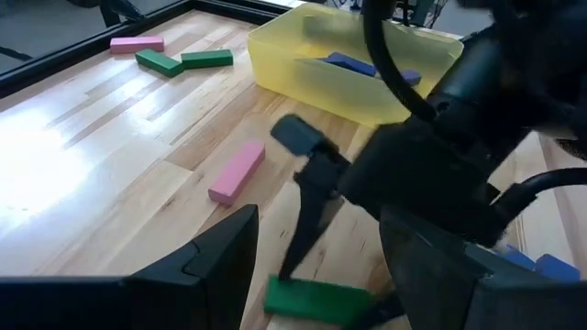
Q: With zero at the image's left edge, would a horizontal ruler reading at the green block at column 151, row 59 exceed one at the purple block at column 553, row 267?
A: no
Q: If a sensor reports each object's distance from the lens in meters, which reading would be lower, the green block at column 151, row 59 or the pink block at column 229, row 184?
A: the pink block
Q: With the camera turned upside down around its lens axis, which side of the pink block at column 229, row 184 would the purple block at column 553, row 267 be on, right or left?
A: left
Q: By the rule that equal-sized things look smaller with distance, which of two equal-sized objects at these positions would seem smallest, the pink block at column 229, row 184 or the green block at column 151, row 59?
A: the green block
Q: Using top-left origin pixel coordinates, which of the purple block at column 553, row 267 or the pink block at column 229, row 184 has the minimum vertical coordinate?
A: the pink block
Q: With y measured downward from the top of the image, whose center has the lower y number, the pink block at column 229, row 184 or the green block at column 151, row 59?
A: the green block
